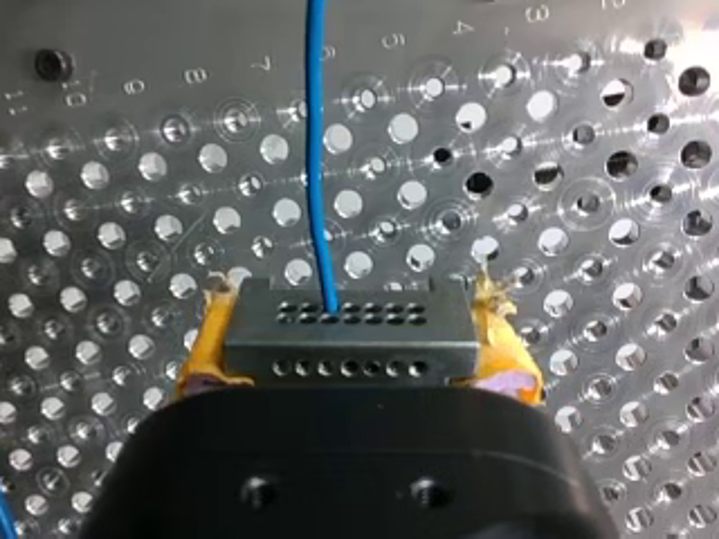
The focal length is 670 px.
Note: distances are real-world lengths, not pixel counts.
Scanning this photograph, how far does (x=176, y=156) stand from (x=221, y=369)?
0.115 m

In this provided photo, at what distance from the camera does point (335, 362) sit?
0.115 m

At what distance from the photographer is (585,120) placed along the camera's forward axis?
0.195 m

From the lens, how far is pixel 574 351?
21.5 centimetres

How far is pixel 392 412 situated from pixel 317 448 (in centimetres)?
1.1

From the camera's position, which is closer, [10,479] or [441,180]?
[441,180]

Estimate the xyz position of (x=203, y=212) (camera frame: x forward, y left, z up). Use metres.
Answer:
(0.217, 0.051, 0.019)

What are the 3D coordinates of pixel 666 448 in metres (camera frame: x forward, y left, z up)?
(0.220, -0.099, -0.058)

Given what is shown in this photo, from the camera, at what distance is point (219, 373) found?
0.116 m

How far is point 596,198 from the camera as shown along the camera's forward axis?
0.660ft

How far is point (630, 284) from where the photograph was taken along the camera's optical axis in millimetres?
207

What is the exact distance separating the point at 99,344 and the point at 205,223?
0.201 feet

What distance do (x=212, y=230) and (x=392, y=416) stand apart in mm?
148

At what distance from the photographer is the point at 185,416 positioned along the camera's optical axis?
8.4 centimetres

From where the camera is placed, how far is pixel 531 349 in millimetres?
216

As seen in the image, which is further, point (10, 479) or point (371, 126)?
point (10, 479)

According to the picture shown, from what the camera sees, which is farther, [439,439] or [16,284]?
[16,284]

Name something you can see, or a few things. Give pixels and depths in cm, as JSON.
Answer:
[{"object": "perforated table", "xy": [605, 225], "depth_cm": 20.3}]
